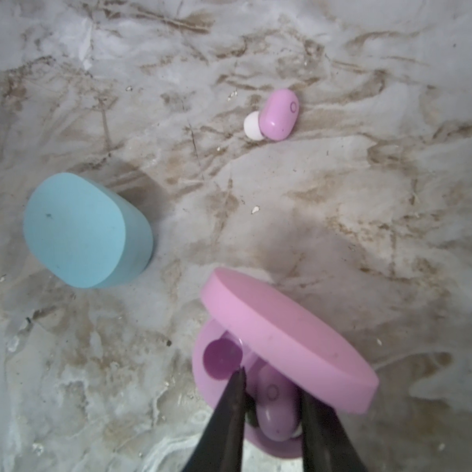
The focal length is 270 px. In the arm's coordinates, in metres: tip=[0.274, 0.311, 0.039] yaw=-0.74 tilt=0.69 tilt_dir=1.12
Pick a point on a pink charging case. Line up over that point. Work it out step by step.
Pink charging case: at (204, 392)
Going straight down, the gripper lands at: (270, 384)
Error right in the picture: about -0.029 m
Error up in the picture: about -0.006 m
Picture right, in the arm's axes = (cos(yaw), sin(yaw)) = (cos(-0.74), sin(-0.74)) = (0.738, -0.674)
Picture up, in the arm's axes = (-sin(yaw), cos(yaw)) = (0.674, 0.738)
Move = error right * picture right + error up * picture up = -0.029 * (0.738, -0.674) + (-0.006) * (0.674, 0.738) = (-0.025, 0.015) m
Goal = tip + move = (0.274, 0.311) + (-0.025, 0.015) = (0.249, 0.326) m
Length of the move = sqrt((-0.025)^2 + 0.015^2) = 0.029 m
Lined up to begin with (within 0.02 m)? 0.029 >= 0.02, so no
